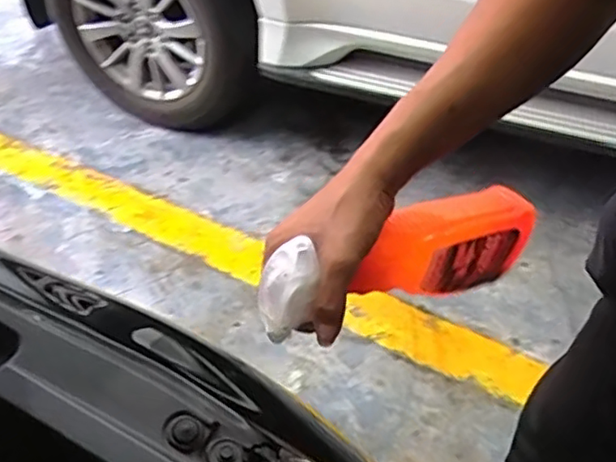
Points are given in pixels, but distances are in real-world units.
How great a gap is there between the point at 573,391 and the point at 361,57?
121.7 centimetres

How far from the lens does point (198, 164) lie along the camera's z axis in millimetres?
2042

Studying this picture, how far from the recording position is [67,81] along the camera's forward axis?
242.2cm

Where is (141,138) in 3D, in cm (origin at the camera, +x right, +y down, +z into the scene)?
(-56.8, -31.6, 213.1)

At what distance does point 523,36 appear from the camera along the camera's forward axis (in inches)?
17.73

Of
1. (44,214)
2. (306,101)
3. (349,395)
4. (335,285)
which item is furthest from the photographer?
(306,101)

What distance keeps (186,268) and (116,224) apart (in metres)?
0.286

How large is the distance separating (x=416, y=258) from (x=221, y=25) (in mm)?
1465

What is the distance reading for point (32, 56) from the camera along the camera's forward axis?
252.8cm

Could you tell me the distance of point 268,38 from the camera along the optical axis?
176.8 centimetres

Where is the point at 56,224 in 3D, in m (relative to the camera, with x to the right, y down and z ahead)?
(-0.733, -0.020, 1.821)

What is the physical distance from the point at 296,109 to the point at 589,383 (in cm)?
152.0

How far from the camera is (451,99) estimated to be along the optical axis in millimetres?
455

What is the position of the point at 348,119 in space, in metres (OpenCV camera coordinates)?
(0.137, -0.381, 2.138)

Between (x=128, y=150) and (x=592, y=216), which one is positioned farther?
(x=128, y=150)

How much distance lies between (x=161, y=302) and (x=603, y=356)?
1.165m

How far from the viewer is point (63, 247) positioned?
1758 mm

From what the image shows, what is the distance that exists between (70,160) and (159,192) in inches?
13.61

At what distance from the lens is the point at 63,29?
6.441 ft

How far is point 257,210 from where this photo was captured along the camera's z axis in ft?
6.141

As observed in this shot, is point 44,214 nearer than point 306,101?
Yes

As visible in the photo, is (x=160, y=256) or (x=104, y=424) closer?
(x=104, y=424)

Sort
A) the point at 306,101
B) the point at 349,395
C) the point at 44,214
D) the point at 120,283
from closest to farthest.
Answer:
the point at 349,395, the point at 120,283, the point at 44,214, the point at 306,101
